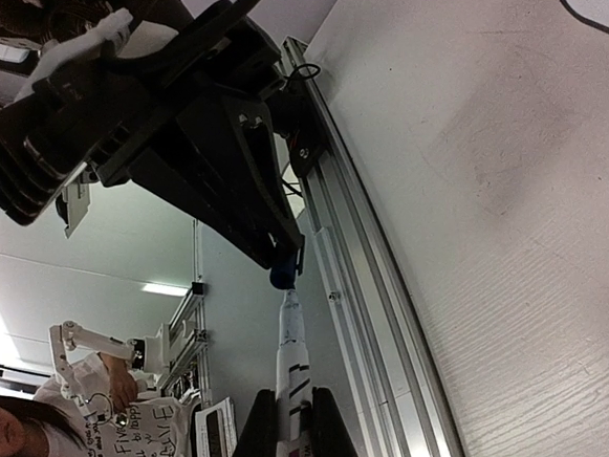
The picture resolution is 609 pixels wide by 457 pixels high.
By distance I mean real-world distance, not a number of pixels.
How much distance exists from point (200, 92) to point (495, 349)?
24.1 centimetres

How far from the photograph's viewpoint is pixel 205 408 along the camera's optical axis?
2.189 ft

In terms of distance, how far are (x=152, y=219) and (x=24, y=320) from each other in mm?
1654

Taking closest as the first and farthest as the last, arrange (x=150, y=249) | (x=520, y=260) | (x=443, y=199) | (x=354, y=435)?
1. (x=354, y=435)
2. (x=520, y=260)
3. (x=443, y=199)
4. (x=150, y=249)

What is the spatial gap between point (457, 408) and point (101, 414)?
832mm

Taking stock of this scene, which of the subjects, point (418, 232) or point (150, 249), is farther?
point (150, 249)

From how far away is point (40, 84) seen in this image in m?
0.062

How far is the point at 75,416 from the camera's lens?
2.478ft

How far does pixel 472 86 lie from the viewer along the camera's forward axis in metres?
0.275

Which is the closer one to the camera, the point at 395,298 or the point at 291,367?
the point at 291,367

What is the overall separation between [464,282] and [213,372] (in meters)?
0.565

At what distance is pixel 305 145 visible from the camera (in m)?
0.479

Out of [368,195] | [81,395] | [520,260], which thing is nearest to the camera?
[520,260]

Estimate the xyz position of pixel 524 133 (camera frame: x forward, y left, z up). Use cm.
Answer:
(22.7, -16.4, 6.9)

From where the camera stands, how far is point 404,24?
36.7 centimetres

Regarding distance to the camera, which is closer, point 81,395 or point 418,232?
point 418,232

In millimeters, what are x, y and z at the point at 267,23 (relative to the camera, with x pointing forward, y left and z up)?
(569, 64, 364)

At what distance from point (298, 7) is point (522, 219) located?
522mm

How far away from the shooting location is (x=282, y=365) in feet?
0.337

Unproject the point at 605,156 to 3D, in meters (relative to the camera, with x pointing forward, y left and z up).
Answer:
(0.171, -0.192, 0.044)

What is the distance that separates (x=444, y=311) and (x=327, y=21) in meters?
0.503

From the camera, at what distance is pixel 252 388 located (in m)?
0.507

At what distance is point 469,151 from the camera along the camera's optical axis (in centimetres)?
27.3
